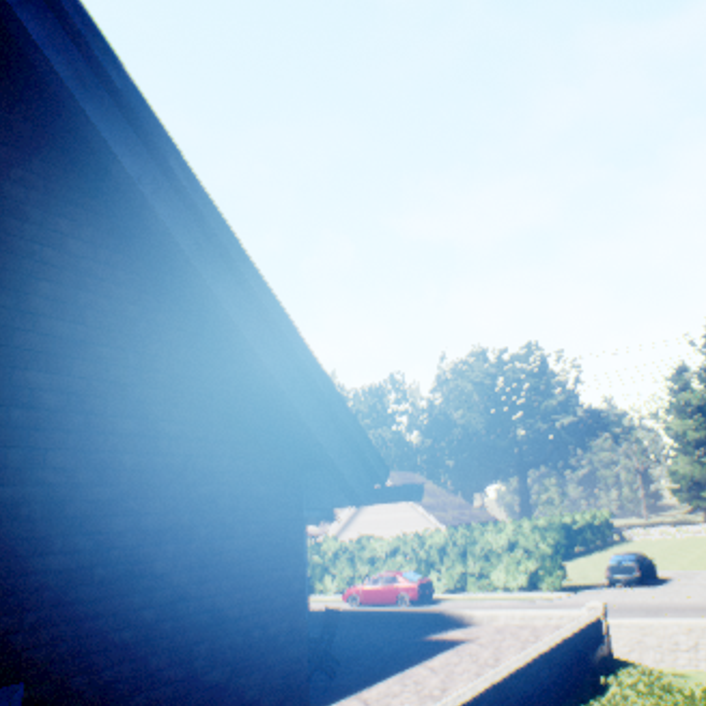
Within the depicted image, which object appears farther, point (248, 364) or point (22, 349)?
point (248, 364)

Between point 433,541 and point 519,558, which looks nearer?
point 519,558

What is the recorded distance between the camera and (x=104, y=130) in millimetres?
3426

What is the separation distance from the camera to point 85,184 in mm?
3926

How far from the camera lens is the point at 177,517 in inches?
162

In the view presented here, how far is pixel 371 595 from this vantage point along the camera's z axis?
1458 inches

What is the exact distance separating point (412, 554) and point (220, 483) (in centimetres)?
3858

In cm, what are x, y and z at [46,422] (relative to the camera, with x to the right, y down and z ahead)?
(-151, 33, 351)

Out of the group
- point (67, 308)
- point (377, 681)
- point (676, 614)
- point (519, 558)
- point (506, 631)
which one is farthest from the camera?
point (519, 558)

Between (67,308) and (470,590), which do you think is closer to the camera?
(67,308)

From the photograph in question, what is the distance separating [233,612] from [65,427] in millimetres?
1601

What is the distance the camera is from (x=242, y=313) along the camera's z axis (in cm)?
408

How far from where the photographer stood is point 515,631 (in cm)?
1760

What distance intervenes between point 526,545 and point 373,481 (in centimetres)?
3512

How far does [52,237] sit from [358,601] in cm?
3641

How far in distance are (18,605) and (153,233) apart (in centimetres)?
201

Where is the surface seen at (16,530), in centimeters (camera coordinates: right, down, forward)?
(-154, 80, 331)

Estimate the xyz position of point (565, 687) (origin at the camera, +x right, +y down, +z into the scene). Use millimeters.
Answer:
(4359, 6787, 14456)

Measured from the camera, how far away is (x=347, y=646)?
57.5 feet

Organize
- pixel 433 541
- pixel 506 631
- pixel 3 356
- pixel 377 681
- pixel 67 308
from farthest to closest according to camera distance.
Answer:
pixel 433 541
pixel 506 631
pixel 377 681
pixel 67 308
pixel 3 356

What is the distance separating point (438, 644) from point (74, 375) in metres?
15.1

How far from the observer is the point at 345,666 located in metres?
15.3

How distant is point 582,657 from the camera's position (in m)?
15.7
